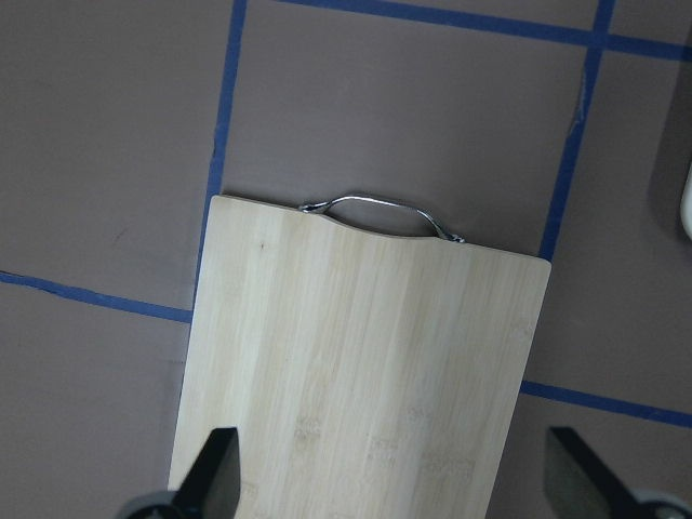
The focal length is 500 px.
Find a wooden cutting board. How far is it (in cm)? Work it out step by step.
Location: (361, 356)
Opposite edges: (189, 348), (511, 412)
Size in pixels = √((511 − 189)² + (412 − 348)²) = 328 px
True size ≈ 23.9 cm
Depth = focal length × true size ÷ size in pixels = 500 × 23.9 ÷ 328 = 36.4 cm
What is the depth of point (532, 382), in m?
0.360
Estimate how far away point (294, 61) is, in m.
0.350
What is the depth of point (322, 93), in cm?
35.0
